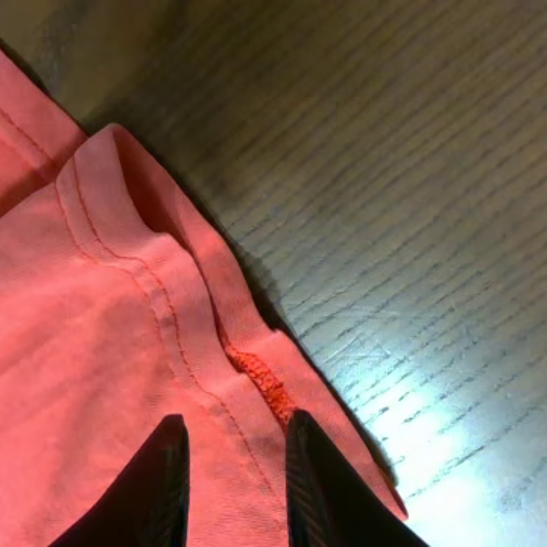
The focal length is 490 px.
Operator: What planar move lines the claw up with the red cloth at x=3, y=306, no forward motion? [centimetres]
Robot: Left by 6.8 centimetres / up by 0.1 centimetres
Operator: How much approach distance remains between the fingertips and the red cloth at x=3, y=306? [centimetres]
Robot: 5.6 centimetres
